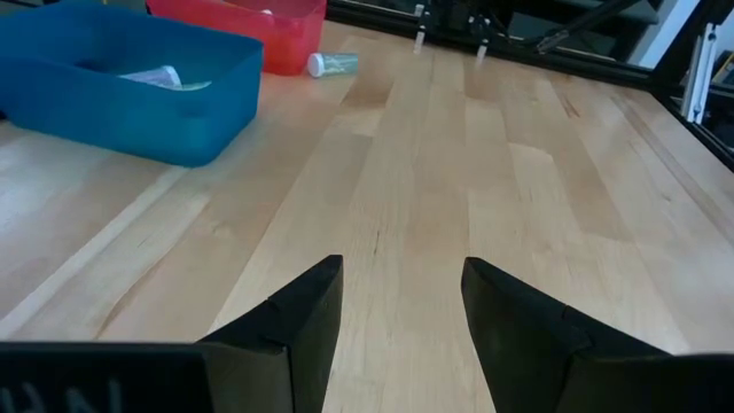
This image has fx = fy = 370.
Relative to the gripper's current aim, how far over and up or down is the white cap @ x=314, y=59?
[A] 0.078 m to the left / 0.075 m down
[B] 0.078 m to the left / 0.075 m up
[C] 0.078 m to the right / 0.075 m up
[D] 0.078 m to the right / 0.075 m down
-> B
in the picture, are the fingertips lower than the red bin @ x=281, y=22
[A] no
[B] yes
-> B
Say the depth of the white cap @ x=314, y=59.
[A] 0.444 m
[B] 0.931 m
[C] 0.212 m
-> A
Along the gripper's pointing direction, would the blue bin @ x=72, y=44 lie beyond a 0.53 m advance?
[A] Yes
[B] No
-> B
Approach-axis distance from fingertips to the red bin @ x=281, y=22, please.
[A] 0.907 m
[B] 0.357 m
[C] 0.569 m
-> B
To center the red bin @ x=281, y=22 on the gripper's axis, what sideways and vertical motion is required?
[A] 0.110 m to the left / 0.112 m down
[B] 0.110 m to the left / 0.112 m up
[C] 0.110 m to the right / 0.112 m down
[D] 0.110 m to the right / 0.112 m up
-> B
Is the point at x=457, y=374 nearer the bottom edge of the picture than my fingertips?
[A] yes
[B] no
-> A
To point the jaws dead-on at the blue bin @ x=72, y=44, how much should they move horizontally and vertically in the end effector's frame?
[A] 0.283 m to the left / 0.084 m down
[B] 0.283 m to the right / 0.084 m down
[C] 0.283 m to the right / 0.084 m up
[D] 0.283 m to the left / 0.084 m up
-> D
